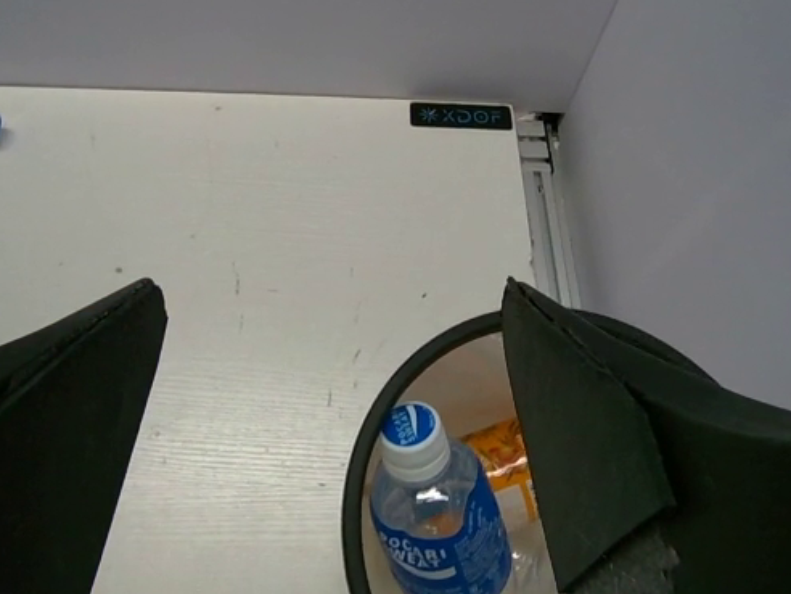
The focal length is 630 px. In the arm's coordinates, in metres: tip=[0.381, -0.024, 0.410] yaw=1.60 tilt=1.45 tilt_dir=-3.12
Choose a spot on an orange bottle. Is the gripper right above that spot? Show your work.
Orange bottle: at (500, 446)
Going straight down, the gripper lands at: (341, 521)
Gap right in the image ≈ 0.098 m
Gap up in the image ≈ 0.026 m
Image right, in the arm's axes = (cos(yaw), sin(yaw)) = (cos(1.60), sin(1.60)) = (-0.029, 1.000)
Image up, in the arm's axes = (-sin(yaw), cos(yaw)) = (-1.000, -0.029)
Move = gap right × image right + gap up × image up = 0.098 × (-0.029, 1.000) + 0.026 × (-1.000, -0.029) = (-0.029, 0.097) m
Goal = tip + move = (0.381, -0.024) + (-0.029, 0.097) = (0.352, 0.073) m
Length of the move = √((-0.029)² + 0.097²) = 0.101 m
Lined up (within 0.02 m)? 0.101 ≥ 0.02, so no
